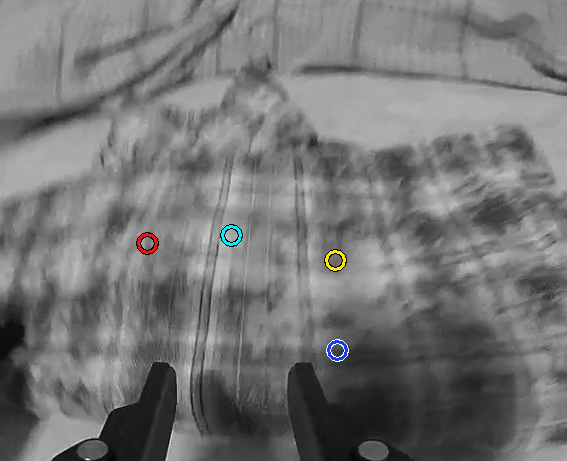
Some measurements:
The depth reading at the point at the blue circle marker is 153 mm.
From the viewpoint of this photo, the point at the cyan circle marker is 202 mm away.
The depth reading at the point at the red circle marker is 197 mm.
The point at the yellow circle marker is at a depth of 193 mm.
